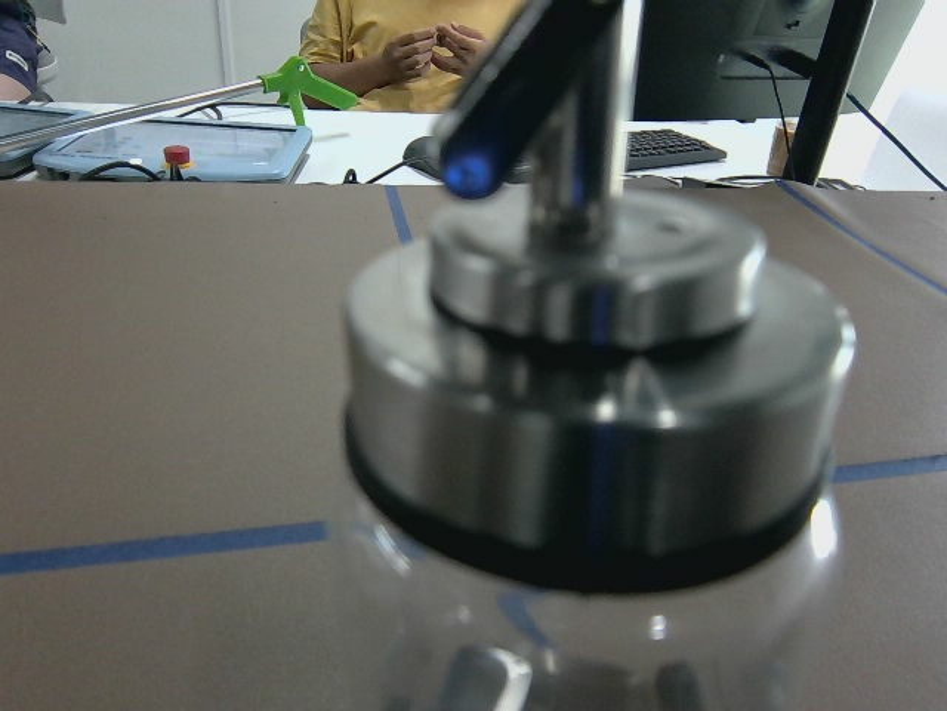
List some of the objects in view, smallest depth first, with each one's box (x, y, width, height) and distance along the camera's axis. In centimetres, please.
1. black computer monitor: [632, 0, 291, 182]; 75.3 cm
2. black computer mouse: [402, 136, 129, 48]; 96.3 cm
3. green reacher grabber tool: [0, 56, 358, 98]; 98.7 cm
4. black keyboard: [626, 129, 101, 43]; 109.9 cm

